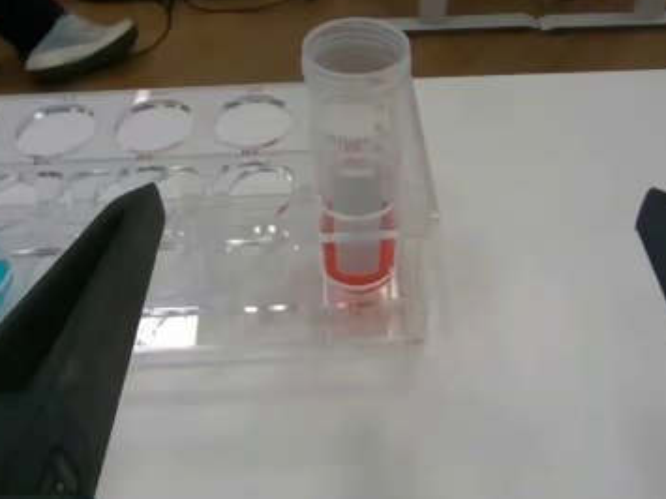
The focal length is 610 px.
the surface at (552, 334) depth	24.0 centimeters
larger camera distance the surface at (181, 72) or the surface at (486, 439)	the surface at (181, 72)
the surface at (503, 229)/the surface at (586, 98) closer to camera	the surface at (503, 229)
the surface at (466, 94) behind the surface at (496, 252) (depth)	6.9 centimeters
